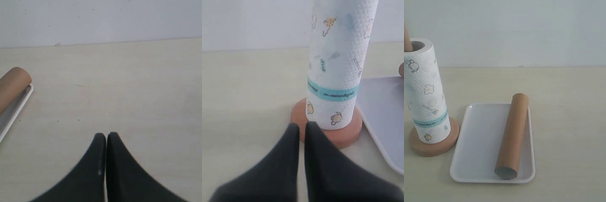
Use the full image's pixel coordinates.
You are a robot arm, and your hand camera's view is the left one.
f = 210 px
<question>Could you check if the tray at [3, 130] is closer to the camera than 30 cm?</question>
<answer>no</answer>
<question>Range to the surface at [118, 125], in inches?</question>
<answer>14.2 in</answer>
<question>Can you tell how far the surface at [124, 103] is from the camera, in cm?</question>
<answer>40.8 cm</answer>
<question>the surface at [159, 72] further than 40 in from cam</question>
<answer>no</answer>
